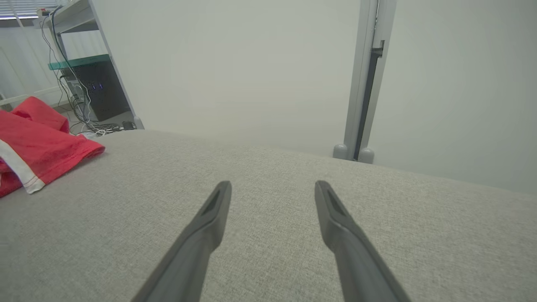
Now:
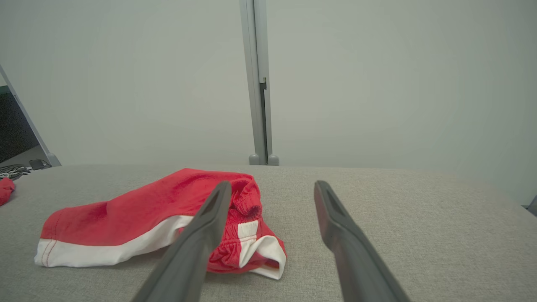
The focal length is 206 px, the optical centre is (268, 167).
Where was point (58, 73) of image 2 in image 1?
[148, 34]
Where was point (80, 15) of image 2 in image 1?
out of view
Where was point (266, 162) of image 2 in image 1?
[355, 156]
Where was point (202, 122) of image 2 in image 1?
[285, 98]
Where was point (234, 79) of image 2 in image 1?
[337, 42]
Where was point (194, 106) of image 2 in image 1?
[279, 77]
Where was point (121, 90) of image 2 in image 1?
[204, 55]
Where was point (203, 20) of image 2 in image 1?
out of view
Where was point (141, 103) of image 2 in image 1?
[222, 71]
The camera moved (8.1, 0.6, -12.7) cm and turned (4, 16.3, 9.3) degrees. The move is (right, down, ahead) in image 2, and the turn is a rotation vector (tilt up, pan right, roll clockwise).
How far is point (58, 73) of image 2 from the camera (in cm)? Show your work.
Same point in image 1: (148, 34)
Lens distortion: too large to triangulate
Depth: about 72.8 cm
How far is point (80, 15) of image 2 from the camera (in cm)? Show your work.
Same point in image 1: out of view, so can't triangulate
Depth: about 62.5 cm
